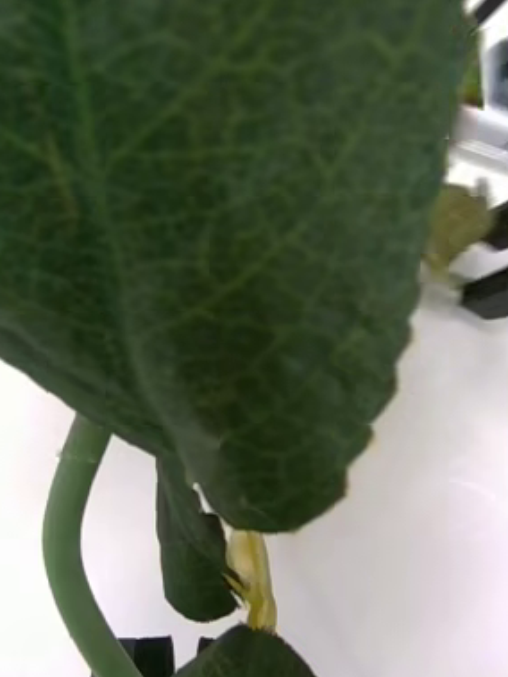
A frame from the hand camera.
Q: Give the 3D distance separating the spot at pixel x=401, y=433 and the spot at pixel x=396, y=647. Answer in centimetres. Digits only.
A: 8.9
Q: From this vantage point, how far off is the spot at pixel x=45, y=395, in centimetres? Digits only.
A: 25.2
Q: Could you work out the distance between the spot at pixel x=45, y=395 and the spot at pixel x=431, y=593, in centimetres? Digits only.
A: 18.6
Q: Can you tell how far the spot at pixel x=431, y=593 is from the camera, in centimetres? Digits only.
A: 31.2
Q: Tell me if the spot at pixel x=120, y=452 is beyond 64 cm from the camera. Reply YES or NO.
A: NO.
